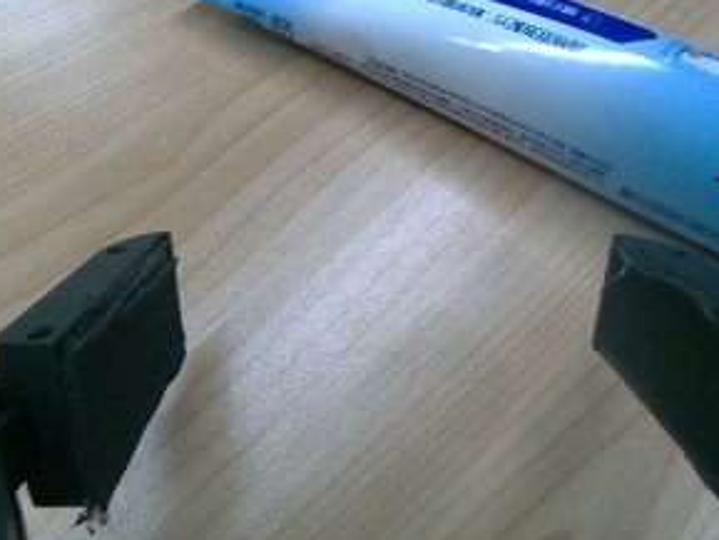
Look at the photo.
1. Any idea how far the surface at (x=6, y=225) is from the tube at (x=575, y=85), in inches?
5.4 inches
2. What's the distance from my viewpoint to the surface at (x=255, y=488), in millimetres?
107 millimetres
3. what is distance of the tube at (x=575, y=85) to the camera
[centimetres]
12.0 centimetres
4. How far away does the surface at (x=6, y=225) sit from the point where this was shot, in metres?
0.128 metres
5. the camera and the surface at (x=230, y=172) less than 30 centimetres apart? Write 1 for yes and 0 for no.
1
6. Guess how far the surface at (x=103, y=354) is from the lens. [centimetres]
7.2 centimetres
